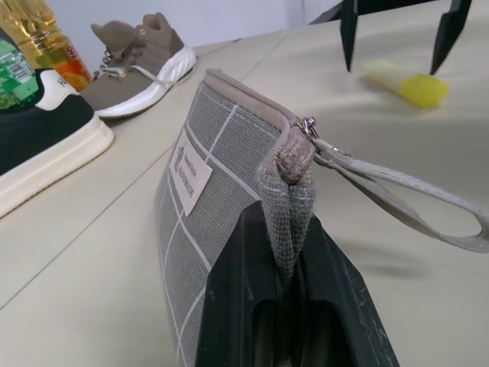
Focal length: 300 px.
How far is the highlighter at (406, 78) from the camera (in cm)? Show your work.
Real size ≈ 2.5 cm
Endpoints: (400, 95), (411, 69)
Size in pixels = √((411 − 400)² + (95 − 69)²) = 28 px
Depth = focal length × real size / size in pixels = 300 × 2.5 / 28 = 26.8 cm
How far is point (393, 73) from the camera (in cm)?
29.4
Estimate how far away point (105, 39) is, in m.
0.468
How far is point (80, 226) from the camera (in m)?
0.270
